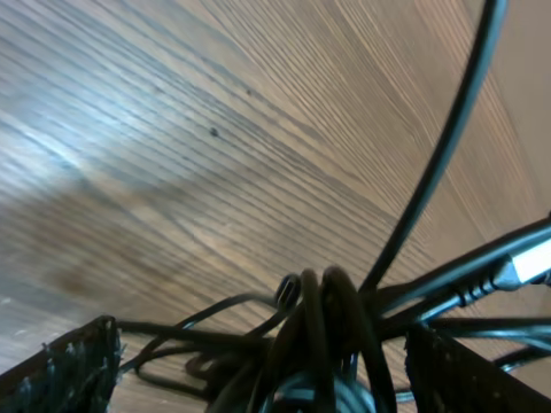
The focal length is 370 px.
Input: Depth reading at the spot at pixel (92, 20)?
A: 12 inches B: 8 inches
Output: B
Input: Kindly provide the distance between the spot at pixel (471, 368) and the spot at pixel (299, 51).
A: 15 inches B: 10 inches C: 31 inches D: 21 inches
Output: B
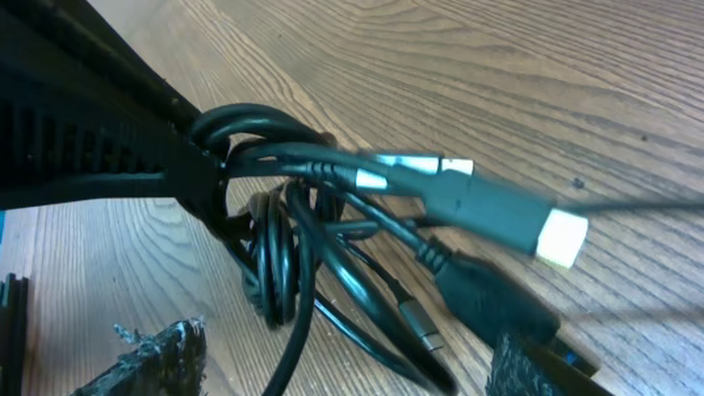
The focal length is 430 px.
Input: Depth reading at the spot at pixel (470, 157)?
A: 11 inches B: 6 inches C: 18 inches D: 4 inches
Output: A
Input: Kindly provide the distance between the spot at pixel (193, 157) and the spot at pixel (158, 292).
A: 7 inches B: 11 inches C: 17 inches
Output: B
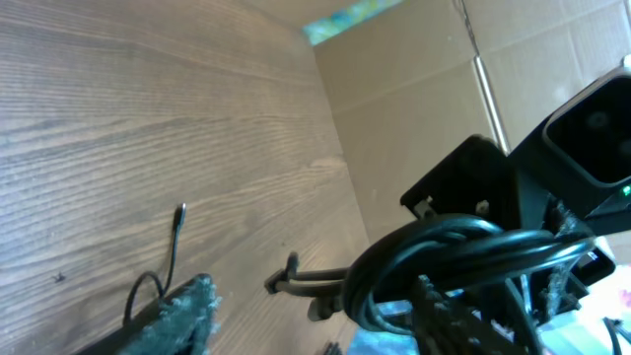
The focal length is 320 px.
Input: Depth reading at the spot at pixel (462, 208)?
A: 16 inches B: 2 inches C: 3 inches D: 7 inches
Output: D
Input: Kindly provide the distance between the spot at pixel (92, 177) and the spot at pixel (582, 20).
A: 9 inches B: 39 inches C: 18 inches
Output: B
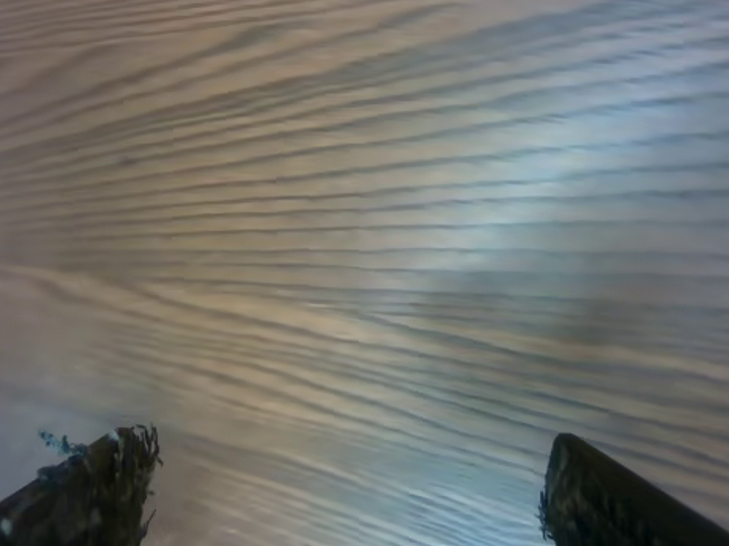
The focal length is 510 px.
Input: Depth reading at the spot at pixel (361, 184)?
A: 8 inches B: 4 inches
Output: A
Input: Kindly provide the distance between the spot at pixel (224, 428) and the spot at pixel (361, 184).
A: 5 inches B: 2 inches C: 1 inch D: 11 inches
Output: A
